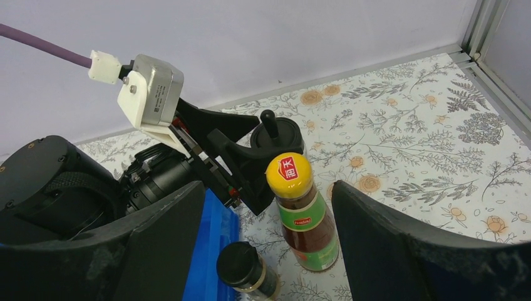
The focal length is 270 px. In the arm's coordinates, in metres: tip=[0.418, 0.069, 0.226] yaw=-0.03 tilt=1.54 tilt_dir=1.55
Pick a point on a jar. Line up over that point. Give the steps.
Jar: at (309, 225)
Going straight down, the gripper lands at: (317, 282)
Offset right in the image: about 0.012 m (measured in the arm's xy plane; from this camera angle, the point appears left of the landing spot)
Offset up in the image: about 0.014 m
Image right, in the arm's axes = (cos(yaw), sin(yaw)) = (cos(-0.03), sin(-0.03)) = (1.000, -0.030)
Image up, in the arm's axes = (-sin(yaw), cos(yaw)) = (0.030, 1.000)
Move = offset right * image right + offset up * image up = 0.012 * (1.000, -0.030) + 0.014 * (0.030, 1.000) = (0.012, 0.014) m
Target = tip + move = (0.418, 0.069) + (0.012, 0.014) = (0.430, 0.083) m
Length of the move = sqrt(0.012^2 + 0.014^2) = 0.018 m
Lined up already (within 0.02 m)? 0.018 < 0.02, so yes
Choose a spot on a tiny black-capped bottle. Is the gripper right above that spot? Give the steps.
Tiny black-capped bottle: at (246, 274)
Going straight down, the gripper lands at: (317, 282)
Offset right in the image: about -0.051 m
Offset up in the image: about -0.014 m (measured in the arm's xy plane; from this camera angle, the point appears above the landing spot)
Image right, in the arm's axes = (cos(yaw), sin(yaw)) = (cos(-0.03), sin(-0.03)) = (1.000, -0.030)
Image up, in the arm's axes = (-sin(yaw), cos(yaw)) = (0.030, 1.000)
Move = offset right * image right + offset up * image up = -0.051 * (1.000, -0.030) + (-0.014) * (0.030, 1.000) = (-0.051, -0.012) m
Target = tip + move = (0.418, 0.069) + (-0.051, -0.012) = (0.367, 0.057) m
Length of the move = sqrt((-0.051)^2 + (-0.012)^2) = 0.052 m
Lined up (within 0.02 m)? 0.052 >= 0.02, so no
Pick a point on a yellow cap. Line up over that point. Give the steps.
Yellow cap: at (288, 172)
Going straight down, the gripper lands at: (317, 282)
Offset right in the image: about 0.007 m (measured in the arm's xy plane; from this camera angle, the point appears left of the landing spot)
Offset up in the image: about 0.029 m
Image right, in the arm's axes = (cos(yaw), sin(yaw)) = (cos(-0.03), sin(-0.03)) = (1.000, -0.030)
Image up, in the arm's axes = (-sin(yaw), cos(yaw)) = (0.030, 1.000)
Move = offset right * image right + offset up * image up = 0.007 * (1.000, -0.030) + 0.029 * (0.030, 1.000) = (0.008, 0.029) m
Target = tip + move = (0.418, 0.069) + (0.008, 0.029) = (0.426, 0.098) m
Length of the move = sqrt(0.008^2 + 0.029^2) = 0.030 m
Lined up already (within 0.02 m)? 0.030 >= 0.02, so no
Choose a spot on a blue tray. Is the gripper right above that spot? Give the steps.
Blue tray: at (218, 233)
Going straight down, the gripper lands at: (317, 282)
Offset right in the image: about -0.093 m
Offset up in the image: about 0.037 m
Image right, in the arm's axes = (cos(yaw), sin(yaw)) = (cos(-0.03), sin(-0.03)) = (1.000, -0.030)
Image up, in the arm's axes = (-sin(yaw), cos(yaw)) = (0.030, 1.000)
Move = offset right * image right + offset up * image up = -0.093 * (1.000, -0.030) + 0.037 * (0.030, 1.000) = (-0.092, 0.040) m
Target = tip + move = (0.418, 0.069) + (-0.092, 0.040) = (0.326, 0.109) m
Length of the move = sqrt((-0.092)^2 + 0.040^2) = 0.100 m
Lined up (within 0.02 m)? 0.100 >= 0.02, so no
